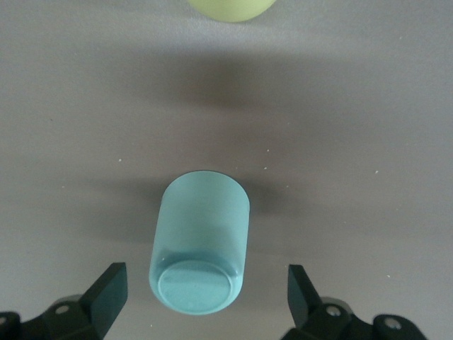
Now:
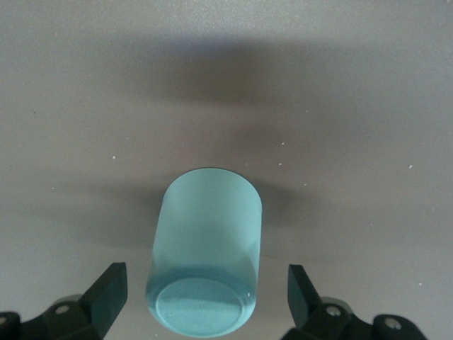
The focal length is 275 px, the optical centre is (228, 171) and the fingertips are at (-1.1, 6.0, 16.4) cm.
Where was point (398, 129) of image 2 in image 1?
[367, 137]
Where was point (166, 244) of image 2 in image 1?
[167, 234]
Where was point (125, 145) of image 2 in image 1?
[130, 149]
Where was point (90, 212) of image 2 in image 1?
[96, 209]
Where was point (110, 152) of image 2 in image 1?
[116, 155]
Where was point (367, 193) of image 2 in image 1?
[341, 194]
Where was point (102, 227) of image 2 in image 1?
[107, 223]
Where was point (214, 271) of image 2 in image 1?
[207, 255]
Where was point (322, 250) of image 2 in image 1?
[303, 245]
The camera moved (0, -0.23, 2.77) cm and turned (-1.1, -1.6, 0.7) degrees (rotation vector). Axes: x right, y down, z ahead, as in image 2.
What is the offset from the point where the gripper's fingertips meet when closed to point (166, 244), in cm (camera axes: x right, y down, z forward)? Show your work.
Same point in image 1: (167, 234)
Lens distortion: small
Without the rotation = (167, 234) rotated by (1.1, 1.6, -0.7) degrees = (176, 229)
Shift in y = 229 − 244 = -15 px
Pixels from centre = 229 − 171 = 58 px
Depth = (focal length × move down − pixels from centre × move ahead) / shift = (275 × (-0.23) − 58 × 2.77) / (-15) = (-63.25 − 160.66) / (-15) = -223.91 / (-15) = 14.9 cm
Right of the camera = (x − centre x) × depth / focal length = (166 − 228) × 14.9 / 275 = -3.4 cm
Down from the camera = (y − centre y) × depth / focal length = (244 − 171) × 14.9 / 275 = 4.0 cm
From the fingertips = (right, down, depth) − fingertips = (-3.4, 4.0, 14.9) − (-1.1, 6.0, 16.4) = (-2.3, -2.0, -1.5) cm
Would the fingertips close on that exact spot? no
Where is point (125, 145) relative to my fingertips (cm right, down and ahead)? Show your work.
Same point in image 1: (130, 149)
Lens distortion: small
Without the rotation = (130, 149) rotated by (1.1, 1.6, -0.7) degrees = (138, 145)
Shift in x = 138 − 125 = 13 px
Pixels from centre = 138 − 228 = -90 px
Depth = (focal length × move right − pixels from centre × move ahead) / shift = (275 × 0 − (-90) × 2.77) / 13 = (0 − (-249.3)) / 13 = 249.3 / 13 = 19.2 cm
Right of the camera = (x − centre x) × depth / focal length = (125 − 228) × 19.2 / 275 = -7.2 cm
Down from the camera = (y − centre y) × depth / focal length = (145 − 171) × 19.2 / 275 = -1.8 cm
From the fingertips = (right, down, depth) − fingertips = (-7.2, -1.8, 19.2) − (-1.1, 6.0, 16.4) = (-6.1, -7.8, 2.8) cm
Would the fingertips close on that exact spot? no
